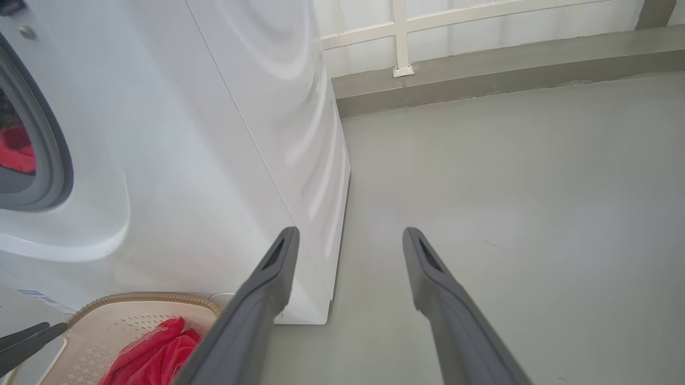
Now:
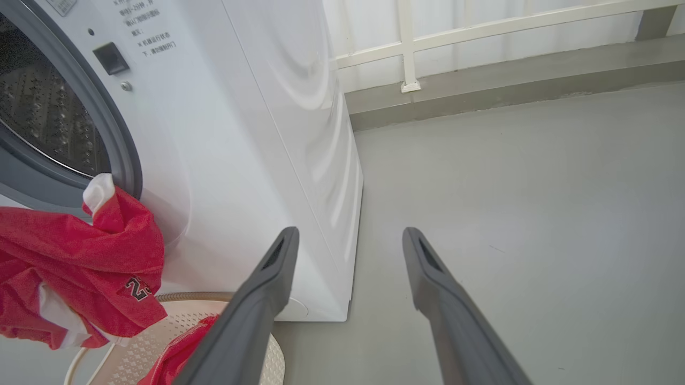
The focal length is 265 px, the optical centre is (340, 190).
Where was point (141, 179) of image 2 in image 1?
[69, 156]
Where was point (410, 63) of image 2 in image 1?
[403, 45]
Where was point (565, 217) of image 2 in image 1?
[566, 211]
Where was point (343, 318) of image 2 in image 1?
[323, 321]
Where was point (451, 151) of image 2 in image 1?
[445, 139]
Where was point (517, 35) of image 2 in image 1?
[516, 19]
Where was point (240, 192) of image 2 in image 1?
[184, 175]
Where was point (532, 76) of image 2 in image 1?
[530, 62]
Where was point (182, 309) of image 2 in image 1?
[143, 310]
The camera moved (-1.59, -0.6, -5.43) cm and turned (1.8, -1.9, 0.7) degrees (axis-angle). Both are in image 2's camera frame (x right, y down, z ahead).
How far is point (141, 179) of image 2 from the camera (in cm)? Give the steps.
In image 1: (69, 156)
Lens distortion: too large to triangulate
Depth ≈ 30.4 cm
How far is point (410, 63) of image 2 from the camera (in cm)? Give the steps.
In image 1: (403, 45)
Lens distortion: small
With the camera's turn undone = (403, 45) rotated by (-1.8, 1.9, -0.7) degrees = (410, 54)
Disparity in y = 54 − 63 = -9 px, too small to triangulate
Depth ≈ 94.0 cm
